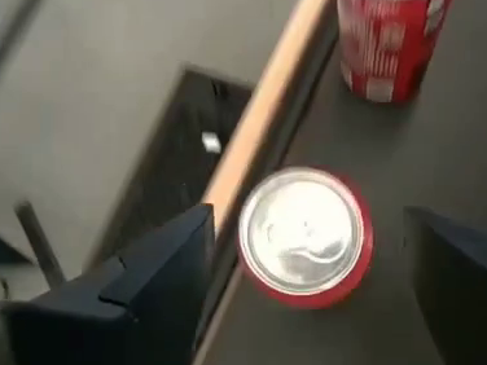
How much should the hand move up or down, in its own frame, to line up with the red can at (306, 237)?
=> 4.8 centimetres down
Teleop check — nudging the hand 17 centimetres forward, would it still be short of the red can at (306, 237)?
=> No
